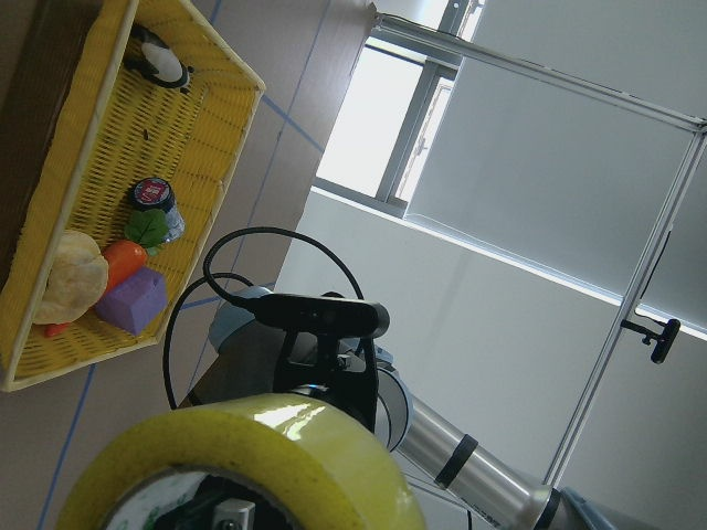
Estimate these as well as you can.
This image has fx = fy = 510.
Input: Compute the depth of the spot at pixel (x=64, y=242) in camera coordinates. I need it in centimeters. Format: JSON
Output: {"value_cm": 49.3}
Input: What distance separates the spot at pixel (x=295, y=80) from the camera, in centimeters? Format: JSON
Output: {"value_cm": 102.6}
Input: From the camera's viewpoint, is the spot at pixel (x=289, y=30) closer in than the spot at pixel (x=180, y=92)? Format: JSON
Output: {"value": false}
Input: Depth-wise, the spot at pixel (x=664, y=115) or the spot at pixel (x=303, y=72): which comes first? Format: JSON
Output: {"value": "spot at pixel (x=303, y=72)"}
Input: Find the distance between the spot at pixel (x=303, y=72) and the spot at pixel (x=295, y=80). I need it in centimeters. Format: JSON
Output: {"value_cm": 3.4}
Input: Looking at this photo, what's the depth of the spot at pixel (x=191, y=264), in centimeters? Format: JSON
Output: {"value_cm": 72.1}
